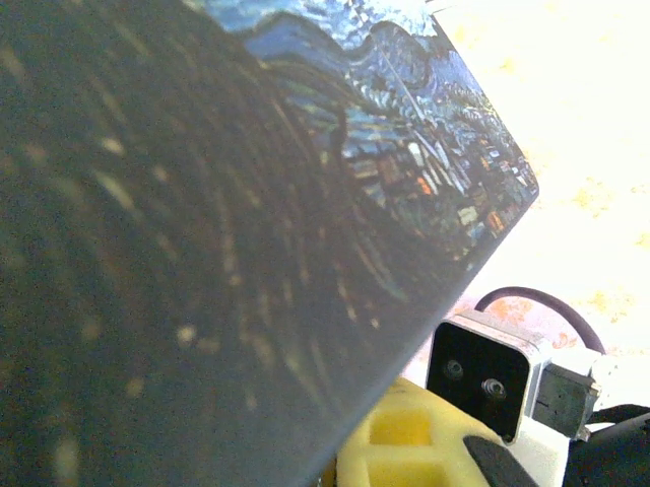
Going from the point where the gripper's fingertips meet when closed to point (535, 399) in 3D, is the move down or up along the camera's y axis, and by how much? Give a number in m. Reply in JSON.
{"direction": "down", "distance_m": 0.025}

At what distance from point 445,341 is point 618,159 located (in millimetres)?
531

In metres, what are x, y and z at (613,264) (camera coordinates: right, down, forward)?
(0.397, 0.027, 0.535)

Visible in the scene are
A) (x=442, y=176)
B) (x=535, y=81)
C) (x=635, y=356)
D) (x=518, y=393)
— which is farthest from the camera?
(x=535, y=81)

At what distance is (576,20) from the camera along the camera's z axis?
0.558 metres

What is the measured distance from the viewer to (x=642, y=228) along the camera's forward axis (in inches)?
20.64

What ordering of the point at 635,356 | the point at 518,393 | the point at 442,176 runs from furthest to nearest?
the point at 635,356 → the point at 518,393 → the point at 442,176

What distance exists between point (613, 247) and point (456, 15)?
1.364 feet

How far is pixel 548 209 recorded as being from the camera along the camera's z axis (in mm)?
566

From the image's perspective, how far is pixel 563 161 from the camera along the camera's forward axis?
0.561 m

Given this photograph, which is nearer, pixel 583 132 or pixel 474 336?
pixel 474 336

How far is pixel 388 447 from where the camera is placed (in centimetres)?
6.0

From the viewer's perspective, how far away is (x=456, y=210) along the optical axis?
0.272 feet

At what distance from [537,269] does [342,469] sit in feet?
1.967

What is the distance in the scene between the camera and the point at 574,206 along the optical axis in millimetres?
554

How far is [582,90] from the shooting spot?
554 mm

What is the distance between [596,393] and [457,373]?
4.9 centimetres

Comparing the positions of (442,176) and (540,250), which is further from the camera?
(540,250)

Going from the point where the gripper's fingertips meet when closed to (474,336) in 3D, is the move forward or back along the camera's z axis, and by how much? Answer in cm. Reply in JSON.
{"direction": "forward", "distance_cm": 6.7}

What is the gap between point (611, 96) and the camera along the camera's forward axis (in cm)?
54.0

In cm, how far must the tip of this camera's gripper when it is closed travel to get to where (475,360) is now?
9.3

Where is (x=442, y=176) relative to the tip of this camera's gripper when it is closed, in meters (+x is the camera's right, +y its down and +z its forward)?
(0.025, -0.049, -0.008)

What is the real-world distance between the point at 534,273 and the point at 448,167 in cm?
56.1

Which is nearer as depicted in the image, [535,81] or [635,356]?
[635,356]

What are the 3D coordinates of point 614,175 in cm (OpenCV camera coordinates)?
(40.1, -9.4, 53.7)

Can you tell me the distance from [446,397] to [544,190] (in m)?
0.500

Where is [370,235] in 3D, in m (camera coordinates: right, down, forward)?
(0.009, -0.001, 0.068)
